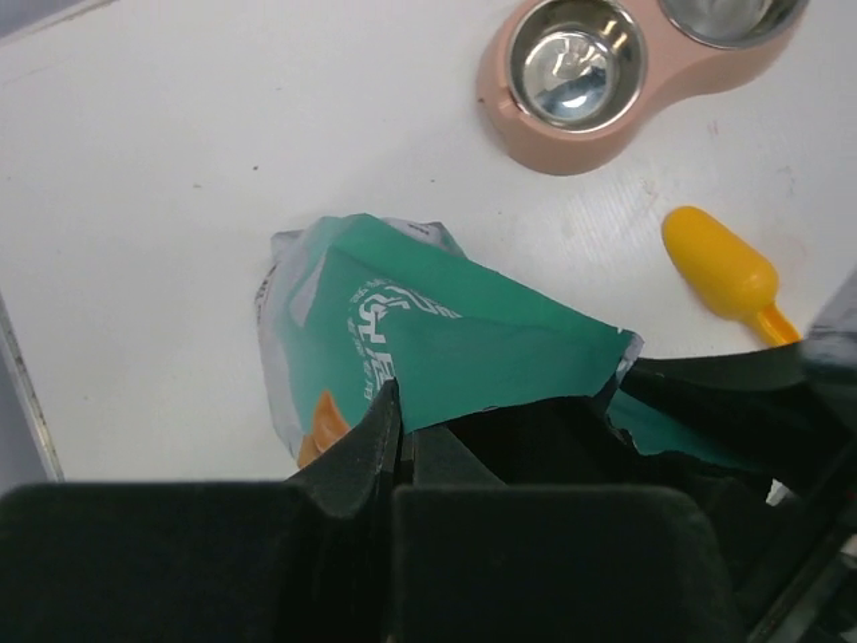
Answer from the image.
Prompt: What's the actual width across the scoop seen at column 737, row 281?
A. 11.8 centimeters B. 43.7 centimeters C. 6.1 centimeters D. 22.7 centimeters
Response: C. 6.1 centimeters

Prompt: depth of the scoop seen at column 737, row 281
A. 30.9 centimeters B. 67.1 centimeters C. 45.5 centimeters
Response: C. 45.5 centimeters

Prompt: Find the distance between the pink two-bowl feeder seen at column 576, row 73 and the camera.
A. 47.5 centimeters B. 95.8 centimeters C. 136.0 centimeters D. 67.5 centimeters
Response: A. 47.5 centimeters

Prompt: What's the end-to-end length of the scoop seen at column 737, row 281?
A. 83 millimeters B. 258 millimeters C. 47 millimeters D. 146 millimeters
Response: D. 146 millimeters

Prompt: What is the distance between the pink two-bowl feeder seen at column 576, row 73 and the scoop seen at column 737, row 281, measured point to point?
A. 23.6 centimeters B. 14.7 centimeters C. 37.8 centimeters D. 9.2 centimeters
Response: A. 23.6 centimeters

